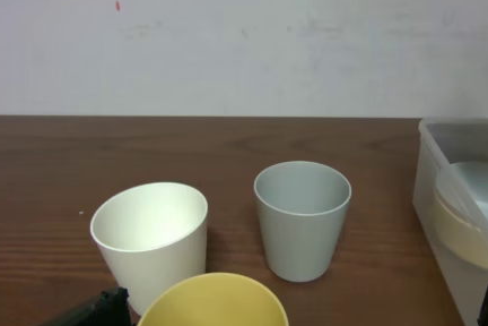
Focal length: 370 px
- If the white cup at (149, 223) gets towed away from the middle of the image, which side goes last, right or left?
= right
- Shifting the gripper to the camera's right: is that moving closer to the white cup?
= no
